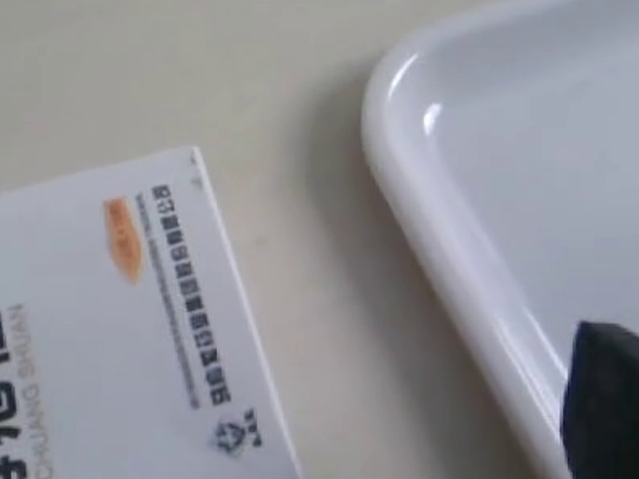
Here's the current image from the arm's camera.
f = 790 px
The camera is separated from pixel 405,78 by 18 cm.
Seen from the camera, pixel 67,5 lies at a depth of 19 cm.
The box at 96,360 and pixel 408,449 differ in depth, and the closer of them is the box at 96,360.
For pixel 91,75 versus pixel 135,439, closer to the camera is pixel 135,439.
The vector from pixel 67,5 to pixel 91,75 has a length of 2 cm.
Pixel 576,277 lies at roughly 17 cm from the camera.
The vector from pixel 135,439 to pixel 33,353 has a length of 2 cm.
The z-distance from the camera to pixel 33,353 is 12 cm.
